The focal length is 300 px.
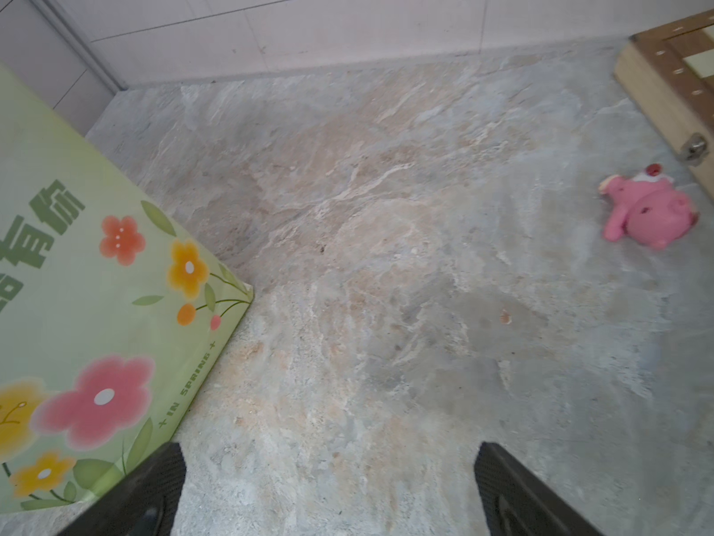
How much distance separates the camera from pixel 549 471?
20.2 cm

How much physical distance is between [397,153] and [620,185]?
0.194 meters

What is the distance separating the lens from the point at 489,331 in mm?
249

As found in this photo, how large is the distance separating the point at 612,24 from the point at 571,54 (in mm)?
61

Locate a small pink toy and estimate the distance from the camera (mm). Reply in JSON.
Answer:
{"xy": [650, 213], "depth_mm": 236}

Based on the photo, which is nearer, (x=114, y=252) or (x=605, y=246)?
(x=114, y=252)

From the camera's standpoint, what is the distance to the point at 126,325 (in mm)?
188

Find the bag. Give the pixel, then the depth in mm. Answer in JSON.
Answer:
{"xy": [30, 278], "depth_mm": 139}

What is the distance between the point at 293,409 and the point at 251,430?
0.042m

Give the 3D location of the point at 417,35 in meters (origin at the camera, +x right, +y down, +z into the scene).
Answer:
(0.077, -0.286, 0.432)

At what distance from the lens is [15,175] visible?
128mm

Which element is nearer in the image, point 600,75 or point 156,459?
point 156,459

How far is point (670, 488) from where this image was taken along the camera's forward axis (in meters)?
0.190

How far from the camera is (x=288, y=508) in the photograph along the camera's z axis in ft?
0.712

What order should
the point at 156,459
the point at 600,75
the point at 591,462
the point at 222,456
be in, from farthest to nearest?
the point at 600,75 > the point at 222,456 > the point at 591,462 > the point at 156,459

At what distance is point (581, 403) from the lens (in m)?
0.216

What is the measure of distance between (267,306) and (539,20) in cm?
43.3

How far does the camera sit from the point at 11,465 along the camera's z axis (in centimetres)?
14.8

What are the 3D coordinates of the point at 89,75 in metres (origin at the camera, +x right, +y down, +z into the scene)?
(-0.569, -0.383, 0.610)
